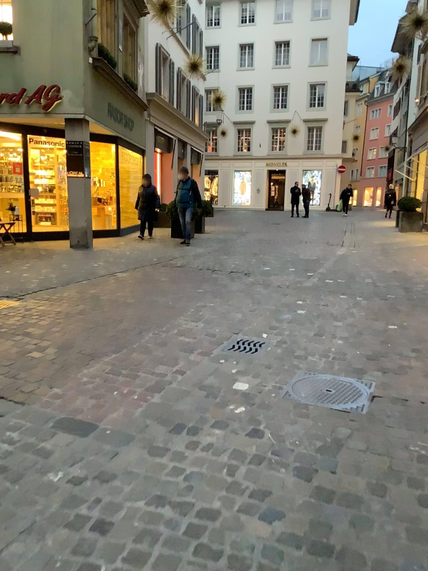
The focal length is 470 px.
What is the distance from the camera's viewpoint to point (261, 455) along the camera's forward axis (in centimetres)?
226

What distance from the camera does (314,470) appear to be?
2.13 metres

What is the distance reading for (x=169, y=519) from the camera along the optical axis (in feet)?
5.90

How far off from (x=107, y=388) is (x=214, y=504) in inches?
51.7

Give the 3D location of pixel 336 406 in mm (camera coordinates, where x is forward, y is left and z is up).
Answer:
(2789, -727, -745)

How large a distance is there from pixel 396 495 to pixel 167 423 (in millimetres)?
1185

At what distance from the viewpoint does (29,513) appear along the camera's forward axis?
6.09 ft

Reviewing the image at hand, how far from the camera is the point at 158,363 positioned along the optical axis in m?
3.44

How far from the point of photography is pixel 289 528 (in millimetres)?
1763

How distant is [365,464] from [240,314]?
268 centimetres

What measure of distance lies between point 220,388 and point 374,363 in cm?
121

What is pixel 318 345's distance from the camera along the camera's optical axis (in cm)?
390

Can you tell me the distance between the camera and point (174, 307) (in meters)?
4.93

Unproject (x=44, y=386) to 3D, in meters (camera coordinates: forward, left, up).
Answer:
(3.01, 1.07, -0.68)

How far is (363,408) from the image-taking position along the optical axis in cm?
275

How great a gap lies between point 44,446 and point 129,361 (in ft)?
3.88

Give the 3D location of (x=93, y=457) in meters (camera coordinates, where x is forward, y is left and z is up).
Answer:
(2.24, 0.57, -0.84)

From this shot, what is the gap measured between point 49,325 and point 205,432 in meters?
2.28
